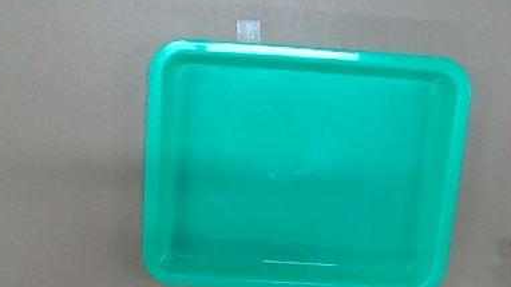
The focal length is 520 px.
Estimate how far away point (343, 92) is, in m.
0.559
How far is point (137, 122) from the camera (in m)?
0.562
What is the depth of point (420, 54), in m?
0.552
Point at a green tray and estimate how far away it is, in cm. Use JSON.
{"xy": [305, 164], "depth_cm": 57.4}
